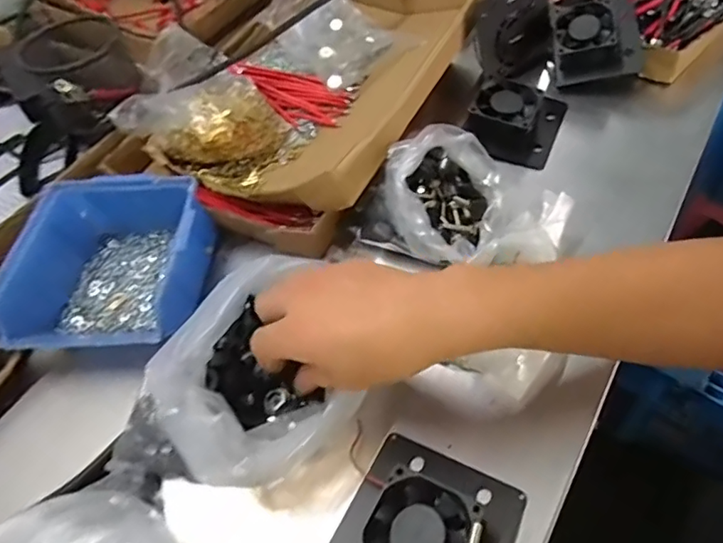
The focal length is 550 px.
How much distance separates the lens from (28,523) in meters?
0.339

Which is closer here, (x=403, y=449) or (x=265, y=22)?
(x=403, y=449)

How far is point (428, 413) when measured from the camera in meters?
0.391

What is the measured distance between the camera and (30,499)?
0.417 metres

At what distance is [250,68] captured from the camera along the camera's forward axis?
59.7 cm

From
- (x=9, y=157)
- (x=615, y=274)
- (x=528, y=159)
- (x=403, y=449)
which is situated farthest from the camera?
(x=9, y=157)

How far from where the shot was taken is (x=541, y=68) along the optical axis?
590mm

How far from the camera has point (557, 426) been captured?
0.364m

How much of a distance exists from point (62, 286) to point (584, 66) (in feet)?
1.695

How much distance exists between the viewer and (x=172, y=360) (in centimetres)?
34.8

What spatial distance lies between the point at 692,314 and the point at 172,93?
477mm

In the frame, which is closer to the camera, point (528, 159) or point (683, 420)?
point (528, 159)

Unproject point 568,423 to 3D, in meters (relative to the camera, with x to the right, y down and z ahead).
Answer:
(0.141, 0.103, 0.362)

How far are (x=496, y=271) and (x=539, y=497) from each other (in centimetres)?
15.0

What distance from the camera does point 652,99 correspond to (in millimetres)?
524

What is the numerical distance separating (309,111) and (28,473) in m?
0.367

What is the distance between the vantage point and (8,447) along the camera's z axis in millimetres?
441

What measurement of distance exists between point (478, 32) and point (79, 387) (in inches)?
18.32

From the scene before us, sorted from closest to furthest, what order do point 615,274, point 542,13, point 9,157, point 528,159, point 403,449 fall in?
point 615,274 < point 403,449 < point 528,159 < point 542,13 < point 9,157

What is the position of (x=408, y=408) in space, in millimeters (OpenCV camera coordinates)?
(36, 96, 394)

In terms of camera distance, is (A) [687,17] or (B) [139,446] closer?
(B) [139,446]

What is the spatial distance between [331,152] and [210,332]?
0.630 ft

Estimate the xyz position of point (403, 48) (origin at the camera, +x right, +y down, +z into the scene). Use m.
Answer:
(0.046, -0.236, 0.576)
